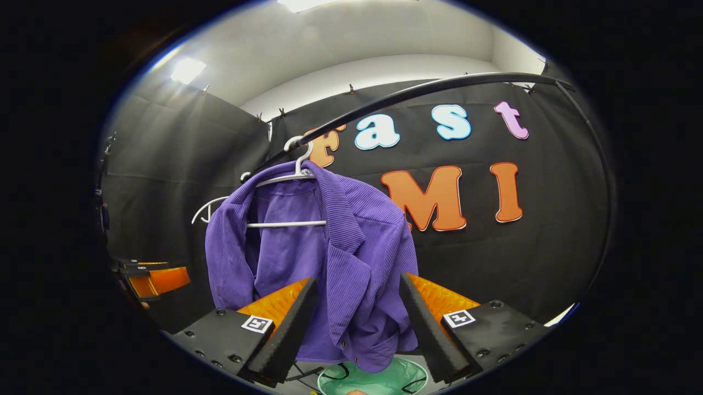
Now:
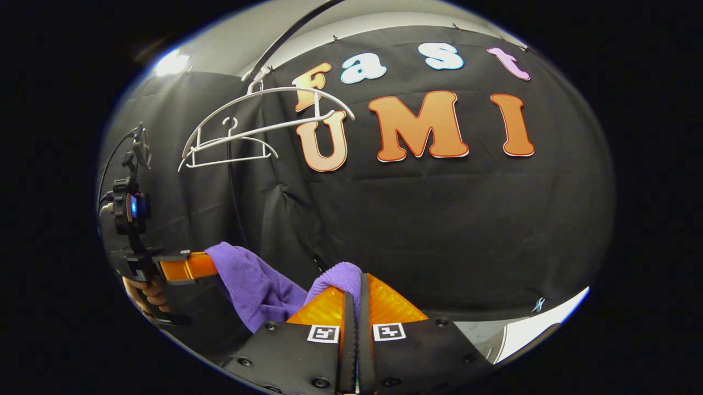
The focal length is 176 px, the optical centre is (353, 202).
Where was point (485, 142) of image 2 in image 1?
[481, 213]
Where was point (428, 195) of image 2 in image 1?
[428, 263]
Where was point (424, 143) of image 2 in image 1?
[428, 218]
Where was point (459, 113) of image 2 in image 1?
[461, 188]
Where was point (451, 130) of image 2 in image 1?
[453, 206]
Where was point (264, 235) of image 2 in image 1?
hidden
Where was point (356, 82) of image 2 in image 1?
[370, 148]
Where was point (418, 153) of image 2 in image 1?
[423, 228]
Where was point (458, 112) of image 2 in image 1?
[460, 187]
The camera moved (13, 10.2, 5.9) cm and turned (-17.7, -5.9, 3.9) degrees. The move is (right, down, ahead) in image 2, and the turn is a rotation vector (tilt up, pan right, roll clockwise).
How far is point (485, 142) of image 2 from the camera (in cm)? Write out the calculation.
Same point in image 1: (481, 213)
Lens distortion: too large to triangulate
Depth by eye ~ 52.4 cm
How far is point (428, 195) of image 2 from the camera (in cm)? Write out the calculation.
Same point in image 1: (428, 263)
Lens distortion: too large to triangulate
Depth by eye ~ 70.3 cm
